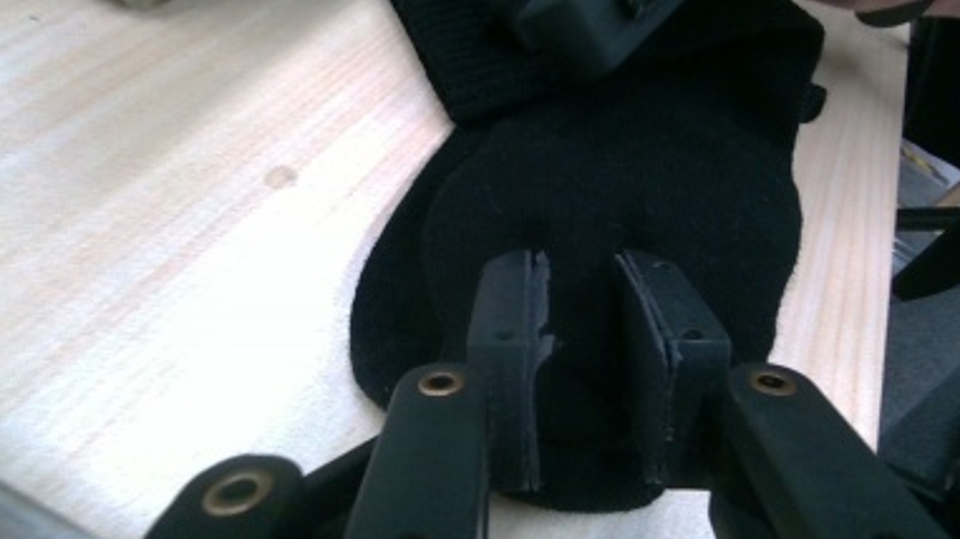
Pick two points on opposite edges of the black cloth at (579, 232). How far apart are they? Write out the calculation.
Physical size: about 9.1 cm
Endpoints: (389, 222), (797, 245)
Size in pixels = sqrt((797 - 389)^2 + (245 - 222)^2) = 409 px
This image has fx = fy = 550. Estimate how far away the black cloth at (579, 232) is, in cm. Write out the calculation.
Depth = focal length * physical size / size in pixels = 550 * 9.1 / 409 = 12.2 cm
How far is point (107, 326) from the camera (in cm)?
9.3
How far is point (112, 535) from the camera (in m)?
0.08
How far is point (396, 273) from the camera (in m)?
0.10
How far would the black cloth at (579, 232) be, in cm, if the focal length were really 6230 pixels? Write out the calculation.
Depth = focal length * physical size / size in pixels = 6230 * 9.1 / 409 = 138.6 cm
